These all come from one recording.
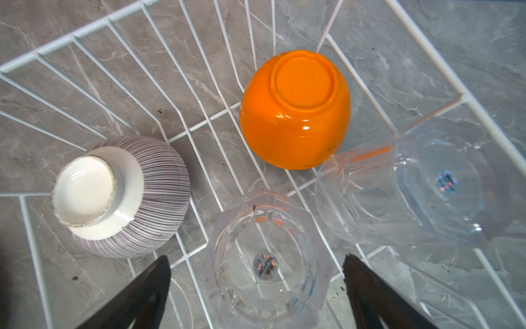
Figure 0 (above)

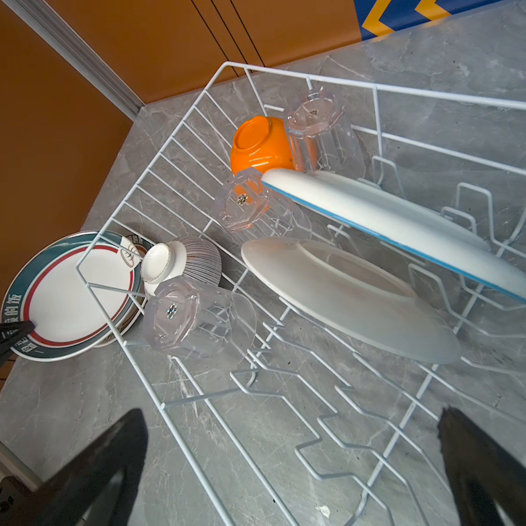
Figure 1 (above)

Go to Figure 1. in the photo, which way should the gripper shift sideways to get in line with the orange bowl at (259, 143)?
Left
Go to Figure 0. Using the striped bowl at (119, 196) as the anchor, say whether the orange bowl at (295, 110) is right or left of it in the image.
Right
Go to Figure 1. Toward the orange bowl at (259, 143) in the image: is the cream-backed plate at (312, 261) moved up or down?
Up
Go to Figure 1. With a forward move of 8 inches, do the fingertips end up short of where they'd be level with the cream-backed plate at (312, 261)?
No
